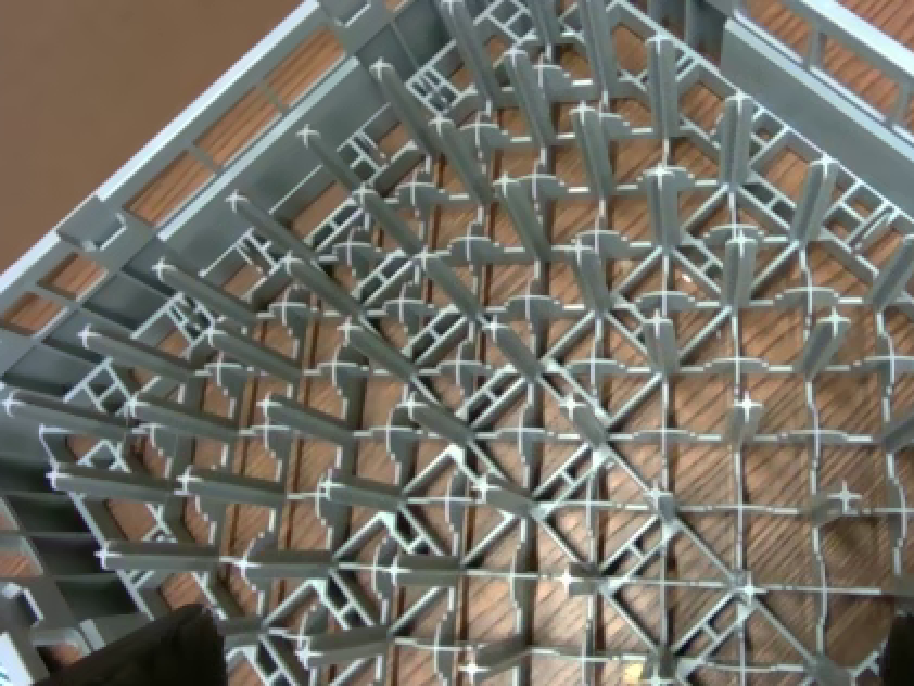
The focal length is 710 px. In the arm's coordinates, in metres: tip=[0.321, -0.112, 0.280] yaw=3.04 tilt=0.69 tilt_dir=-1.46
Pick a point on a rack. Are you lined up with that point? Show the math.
Rack: at (582, 391)
Going straight down, the gripper lands at: (646, 586)
Offset right in the picture ≈ -0.032 m
Offset up in the picture ≈ 0.103 m
Picture right, in the arm's axes = (cos(yaw), sin(yaw)) = (cos(3.04), sin(3.04)) = (-0.995, 0.101)
Picture up, in the arm's axes = (-sin(yaw), cos(yaw)) = (-0.101, -0.995)
Move = offset right × picture right + offset up × picture up = -0.032 × (-0.995, 0.101) + 0.103 × (-0.101, -0.995) = (0.021, -0.106) m
Goal = tip + move = (0.321, -0.112) + (0.021, -0.106) = (0.342, -0.218) m
Length of the move = √(0.021² + (-0.106)²) = 0.108 m
Lined up (within 0.02 m)? 0.108 ≥ 0.02, so no
